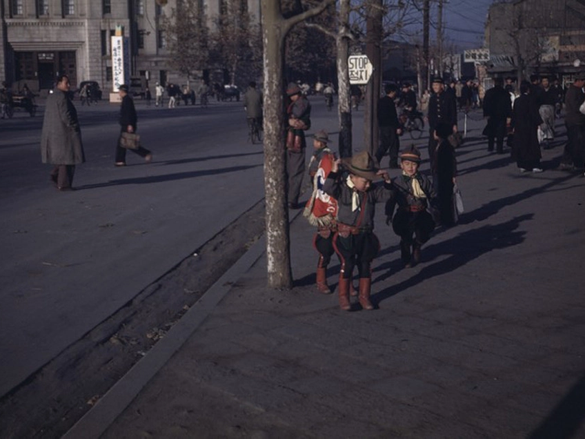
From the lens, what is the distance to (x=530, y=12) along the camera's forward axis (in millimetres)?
63416

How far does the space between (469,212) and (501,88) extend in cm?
1039

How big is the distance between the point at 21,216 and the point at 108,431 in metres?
8.78

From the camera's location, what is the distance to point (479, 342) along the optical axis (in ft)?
21.9

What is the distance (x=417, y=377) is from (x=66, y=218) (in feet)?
27.0

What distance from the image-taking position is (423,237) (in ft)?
30.9

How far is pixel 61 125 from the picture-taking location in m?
15.5

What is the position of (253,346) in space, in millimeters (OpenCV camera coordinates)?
(-285, 930, 6525)

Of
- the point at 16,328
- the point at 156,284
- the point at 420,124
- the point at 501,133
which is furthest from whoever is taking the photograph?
the point at 420,124

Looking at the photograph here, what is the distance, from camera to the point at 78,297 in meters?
8.30

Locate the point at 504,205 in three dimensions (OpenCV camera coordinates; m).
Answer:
(3.35, -0.22, 14.14)

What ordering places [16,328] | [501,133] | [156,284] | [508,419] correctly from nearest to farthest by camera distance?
[508,419] < [16,328] < [156,284] < [501,133]

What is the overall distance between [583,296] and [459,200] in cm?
391

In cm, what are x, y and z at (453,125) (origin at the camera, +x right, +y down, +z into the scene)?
(304, -176, 1686)

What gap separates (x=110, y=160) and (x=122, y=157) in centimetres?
189

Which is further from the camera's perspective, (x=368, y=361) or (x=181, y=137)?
(x=181, y=137)

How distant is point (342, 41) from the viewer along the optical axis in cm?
1552

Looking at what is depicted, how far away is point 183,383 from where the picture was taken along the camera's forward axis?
5.73m

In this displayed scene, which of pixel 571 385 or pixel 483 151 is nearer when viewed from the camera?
pixel 571 385

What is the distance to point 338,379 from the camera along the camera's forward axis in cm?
580

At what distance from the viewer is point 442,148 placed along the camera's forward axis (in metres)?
12.0

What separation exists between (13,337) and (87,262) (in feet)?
9.57

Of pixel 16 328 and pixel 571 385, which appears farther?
pixel 16 328
